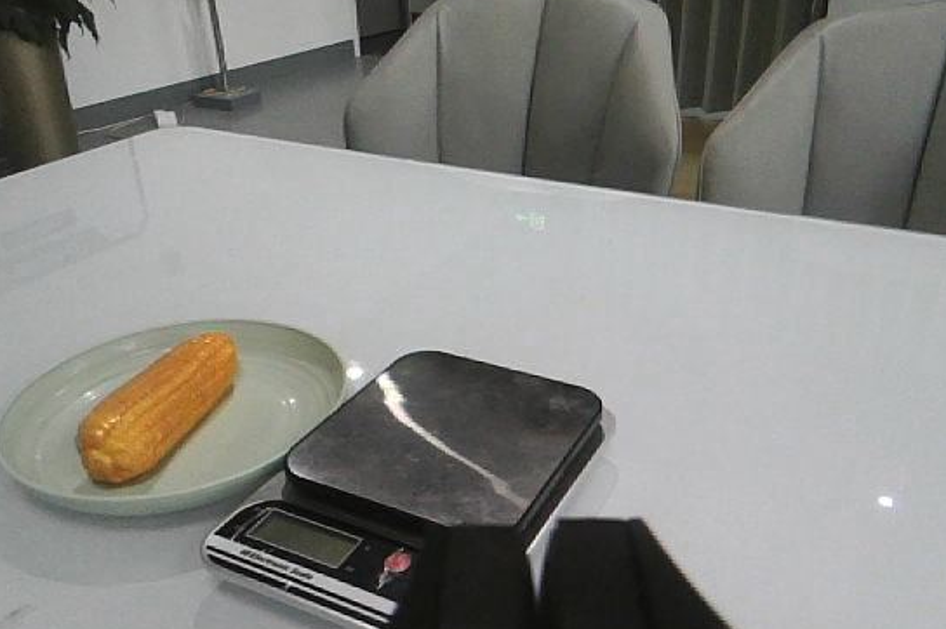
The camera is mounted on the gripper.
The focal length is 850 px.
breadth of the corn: 4.4 centimetres.
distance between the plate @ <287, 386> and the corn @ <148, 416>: 10.1 centimetres.
